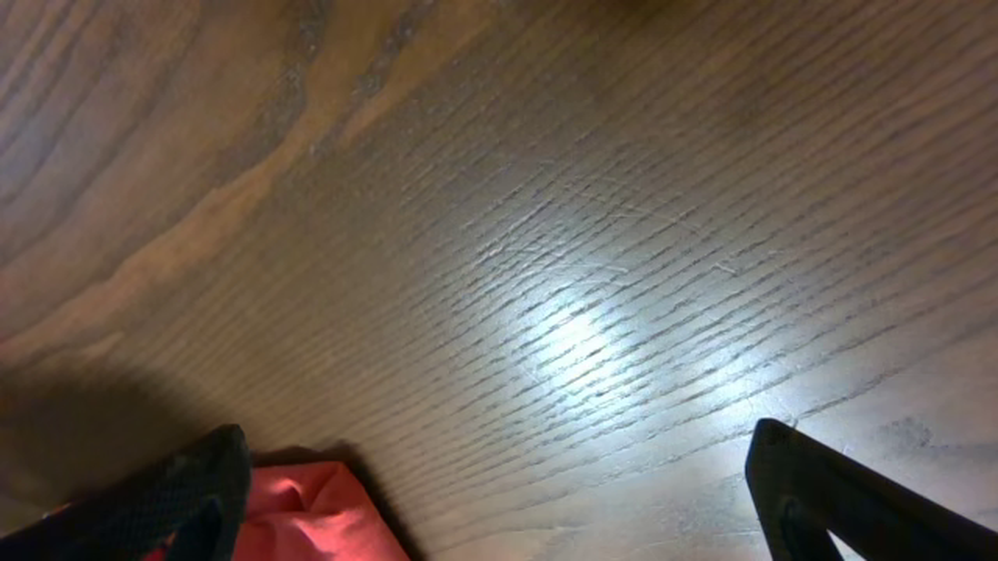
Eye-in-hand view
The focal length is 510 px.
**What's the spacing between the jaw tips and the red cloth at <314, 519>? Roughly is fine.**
Measured from the fingertips, the red cloth at <314, 519> is 161 mm away.

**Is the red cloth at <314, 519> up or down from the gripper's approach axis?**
In gripper coordinates, the vertical direction toward the red cloth at <314, 519> is down.

